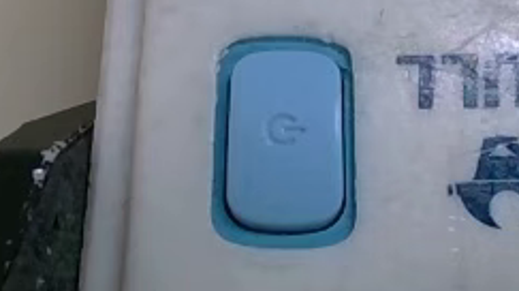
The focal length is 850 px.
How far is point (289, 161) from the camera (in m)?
0.077
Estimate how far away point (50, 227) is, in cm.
7.1
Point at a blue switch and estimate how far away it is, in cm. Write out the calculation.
Pixel: (285, 189)
Opposite edges: (284, 41), (284, 244)
Apparent size = 244 - 41 = 203 px
Actual size: about 2.0 cm
Depth = focal length * actual size / apparent size = 850 * 2.0 / 203 = 8.4 cm
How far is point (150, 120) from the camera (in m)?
0.079
